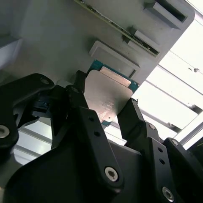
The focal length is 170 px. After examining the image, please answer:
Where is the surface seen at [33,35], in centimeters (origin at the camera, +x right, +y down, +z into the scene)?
(-7.2, -7.0, 17.3)

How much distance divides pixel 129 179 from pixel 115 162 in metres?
0.012

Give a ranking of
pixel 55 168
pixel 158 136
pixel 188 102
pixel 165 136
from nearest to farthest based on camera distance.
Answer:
1. pixel 55 168
2. pixel 158 136
3. pixel 188 102
4. pixel 165 136

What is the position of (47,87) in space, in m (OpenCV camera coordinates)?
(-0.033, -0.008, 0.101)

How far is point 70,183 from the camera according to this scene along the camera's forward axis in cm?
6.1

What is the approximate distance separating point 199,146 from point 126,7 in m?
1.509

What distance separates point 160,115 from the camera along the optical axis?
9.33 inches

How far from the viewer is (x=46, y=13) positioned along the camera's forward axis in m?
0.164

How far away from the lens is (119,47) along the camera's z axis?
0.182m

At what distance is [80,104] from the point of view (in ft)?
0.320

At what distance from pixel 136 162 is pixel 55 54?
5.79 inches

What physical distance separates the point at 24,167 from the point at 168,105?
0.680 ft

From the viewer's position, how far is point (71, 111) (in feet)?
0.298

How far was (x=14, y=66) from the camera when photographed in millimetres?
189

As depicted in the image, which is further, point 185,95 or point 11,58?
point 185,95

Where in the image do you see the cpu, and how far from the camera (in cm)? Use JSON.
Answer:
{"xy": [107, 97], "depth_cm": 14.4}

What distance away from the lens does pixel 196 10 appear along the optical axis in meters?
0.173

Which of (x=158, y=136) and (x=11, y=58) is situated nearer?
(x=158, y=136)
